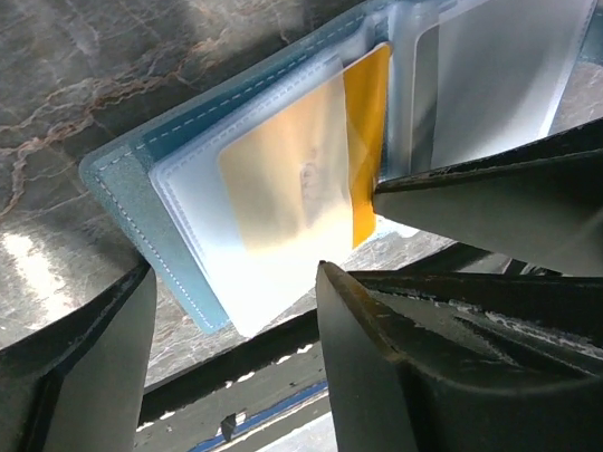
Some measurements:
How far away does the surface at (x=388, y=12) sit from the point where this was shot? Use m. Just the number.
0.119

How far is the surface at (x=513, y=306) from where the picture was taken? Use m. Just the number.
0.114

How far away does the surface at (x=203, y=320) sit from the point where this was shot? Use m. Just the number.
0.167

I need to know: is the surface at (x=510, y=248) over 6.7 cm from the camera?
yes

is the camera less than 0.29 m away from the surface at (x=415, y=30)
yes

